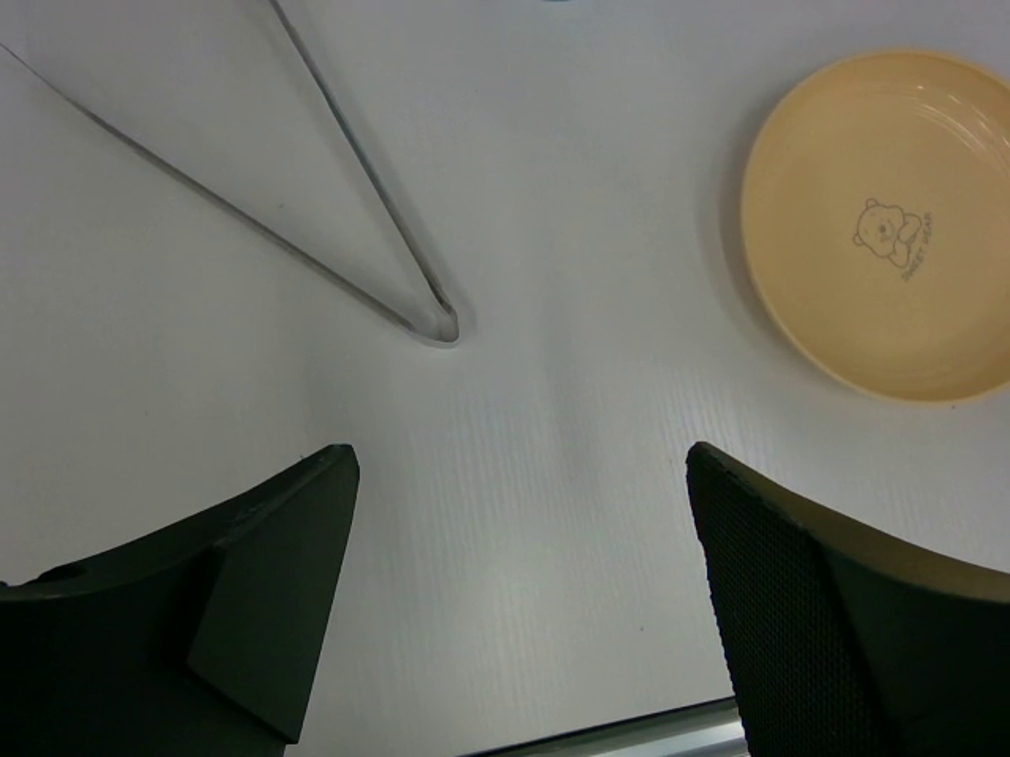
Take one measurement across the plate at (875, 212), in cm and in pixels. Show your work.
Physical size ≈ 19.0 cm
Edges: (875, 52), (875, 393)
Size in pixels = 393 − 52 = 341 px
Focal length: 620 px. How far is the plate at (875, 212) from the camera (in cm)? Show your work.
Depth = focal length × physical size ÷ size in pixels = 620 × 19.0 ÷ 341 = 34.5 cm
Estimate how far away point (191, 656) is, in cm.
7.8
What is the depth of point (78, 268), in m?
0.32
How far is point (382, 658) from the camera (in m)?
0.32
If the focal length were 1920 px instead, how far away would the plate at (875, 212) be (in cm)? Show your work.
Depth = focal length × physical size ÷ size in pixels = 1920 × 19.0 ÷ 341 = 107.0 cm
